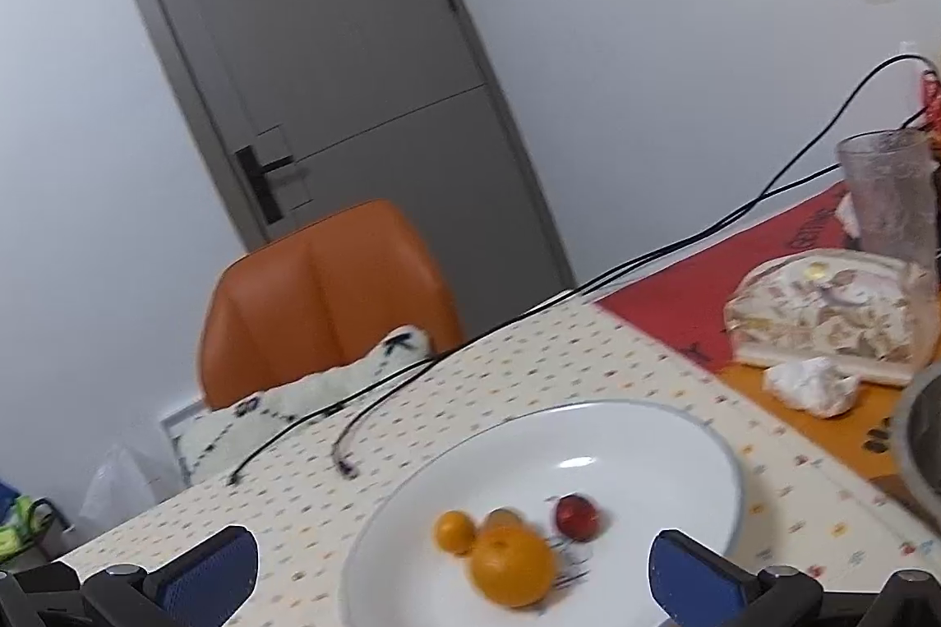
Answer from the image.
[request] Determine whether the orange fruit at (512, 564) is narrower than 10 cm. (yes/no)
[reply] yes
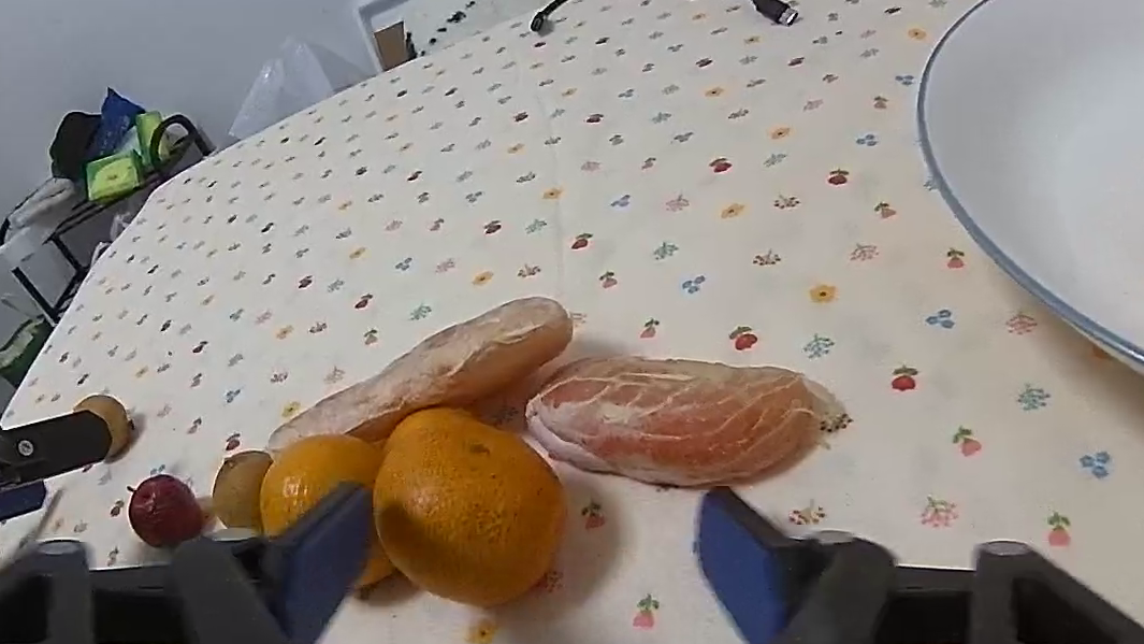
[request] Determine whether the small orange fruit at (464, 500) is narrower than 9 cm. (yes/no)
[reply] yes
